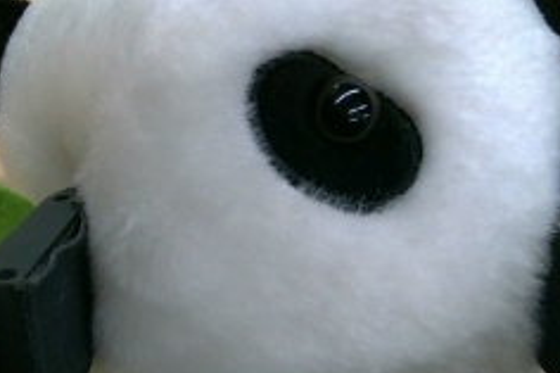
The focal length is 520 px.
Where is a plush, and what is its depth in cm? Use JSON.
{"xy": [326, 100], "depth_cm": 7.1}
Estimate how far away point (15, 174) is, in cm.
10.5
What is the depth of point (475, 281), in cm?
7.2
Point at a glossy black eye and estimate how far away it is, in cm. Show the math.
Location: (340, 141)
Edges: (251, 85), (410, 185)
Span in pixels = √((410 − 251)² + (185 − 85)²) = 188 px
Real span ≈ 2.6 cm
Distance = focal length × real span / span in pixels = 520 × 2.6 / 188 = 7.2 cm
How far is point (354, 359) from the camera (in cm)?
6.9
